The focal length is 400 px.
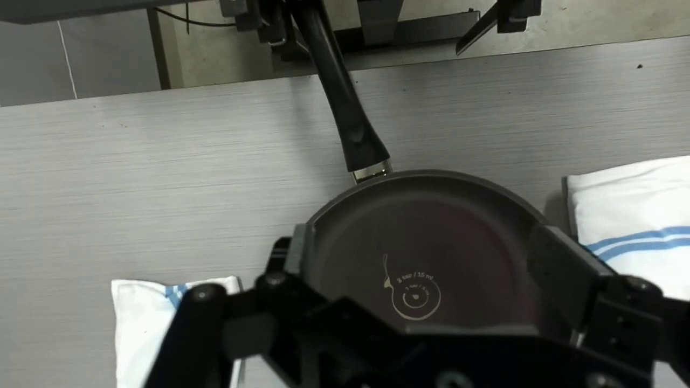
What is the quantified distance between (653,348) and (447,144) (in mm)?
347

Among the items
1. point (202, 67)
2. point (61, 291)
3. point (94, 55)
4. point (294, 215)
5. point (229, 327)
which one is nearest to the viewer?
point (229, 327)

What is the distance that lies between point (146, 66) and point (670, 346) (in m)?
1.277

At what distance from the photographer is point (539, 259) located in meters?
0.153

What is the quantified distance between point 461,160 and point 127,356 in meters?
0.470

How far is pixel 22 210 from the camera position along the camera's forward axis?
0.478 m

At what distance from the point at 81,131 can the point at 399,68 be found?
0.362 meters

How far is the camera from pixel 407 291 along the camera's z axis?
1.505ft

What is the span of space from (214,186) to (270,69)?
882 millimetres

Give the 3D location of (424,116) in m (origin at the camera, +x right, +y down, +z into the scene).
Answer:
(0.082, -0.083, 0.415)

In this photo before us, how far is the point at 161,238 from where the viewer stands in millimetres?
472

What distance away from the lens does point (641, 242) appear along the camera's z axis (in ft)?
1.304

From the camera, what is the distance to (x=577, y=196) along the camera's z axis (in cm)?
40.3

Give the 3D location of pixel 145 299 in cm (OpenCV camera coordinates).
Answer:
(-24.8, 12.8, 48.9)

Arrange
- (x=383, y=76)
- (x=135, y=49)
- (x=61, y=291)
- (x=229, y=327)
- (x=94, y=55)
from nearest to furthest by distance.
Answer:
(x=229, y=327) → (x=383, y=76) → (x=61, y=291) → (x=94, y=55) → (x=135, y=49)

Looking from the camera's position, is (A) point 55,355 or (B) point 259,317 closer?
(B) point 259,317

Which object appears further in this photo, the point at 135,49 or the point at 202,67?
the point at 202,67

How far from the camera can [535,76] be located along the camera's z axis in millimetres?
398

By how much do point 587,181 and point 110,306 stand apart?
0.574 m

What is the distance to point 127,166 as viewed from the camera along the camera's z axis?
455 mm

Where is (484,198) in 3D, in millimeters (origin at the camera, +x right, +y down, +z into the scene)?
(138, 2, 394)

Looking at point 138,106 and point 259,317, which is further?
point 138,106

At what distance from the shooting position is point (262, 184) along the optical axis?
0.448m
